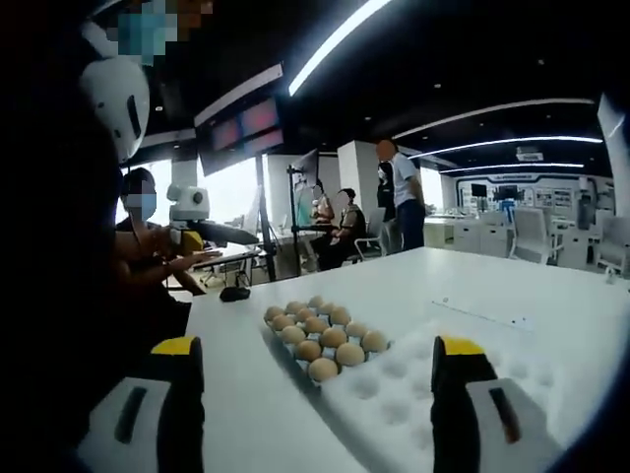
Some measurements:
Is the point at <205, 194> set back farther from the camera than the point at <160, 167>? True or false? -> false
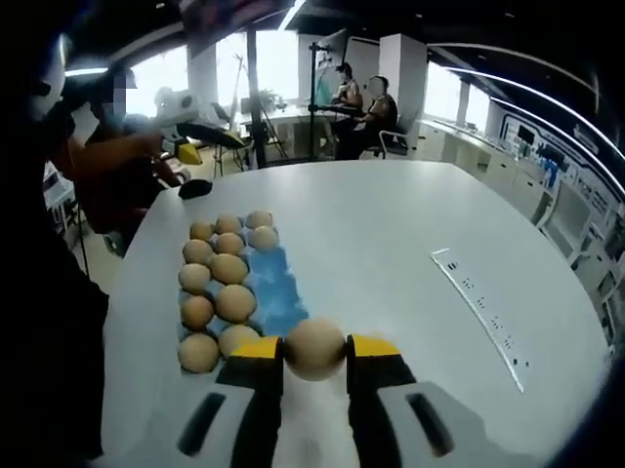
Is the point at <341, 386> set back farther from the camera than the point at <281, 214>? True or false? -> false
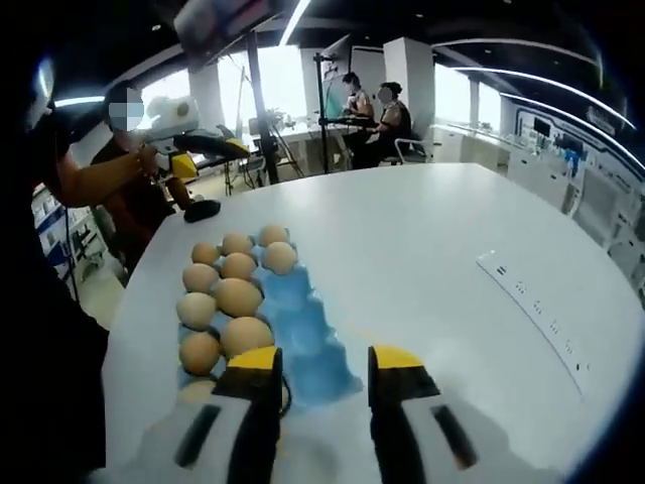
Is the point at <237, 182> set back farther from the camera than the point at <459, 160>? True or false? -> true
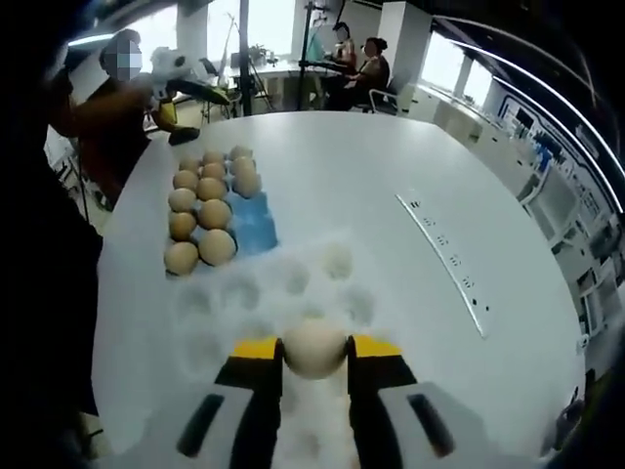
Is the point at <447, 88> set back farther from the camera than the point at <410, 113>? True or false? -> true
